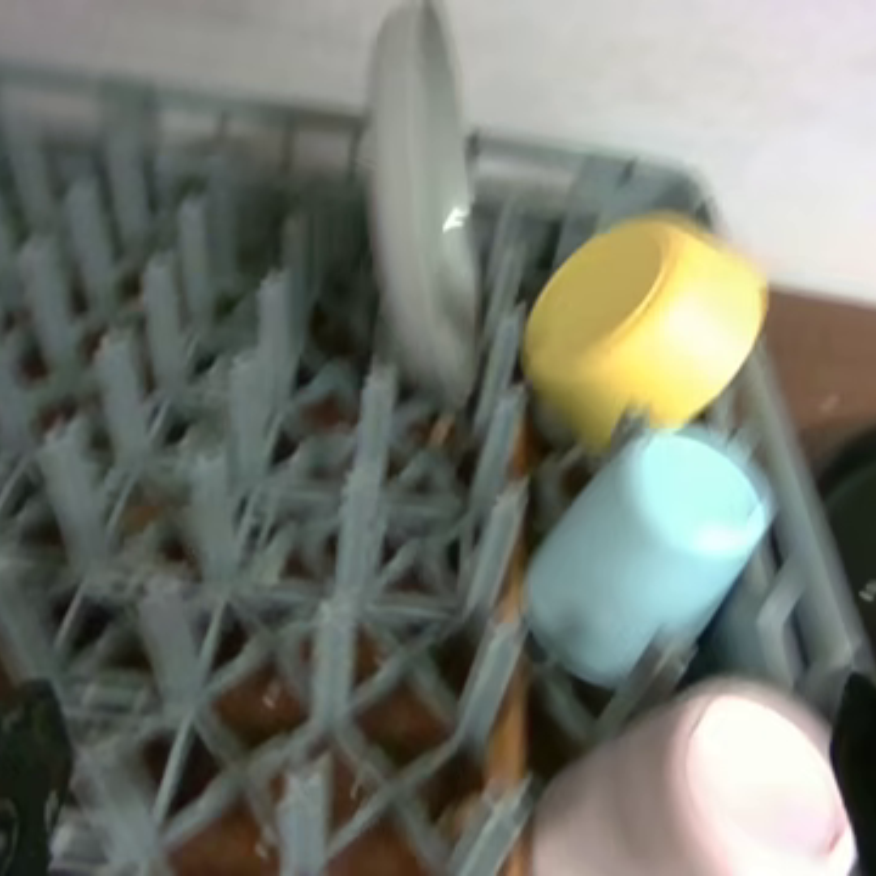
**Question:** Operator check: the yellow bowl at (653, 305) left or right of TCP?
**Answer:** right

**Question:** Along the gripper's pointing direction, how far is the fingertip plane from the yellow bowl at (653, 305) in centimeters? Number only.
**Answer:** 25.9

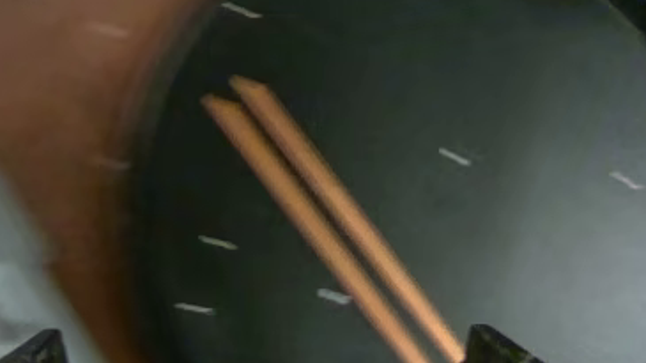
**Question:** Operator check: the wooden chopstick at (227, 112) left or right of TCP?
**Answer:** left

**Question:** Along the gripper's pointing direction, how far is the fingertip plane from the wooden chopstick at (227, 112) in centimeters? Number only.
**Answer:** 24.2

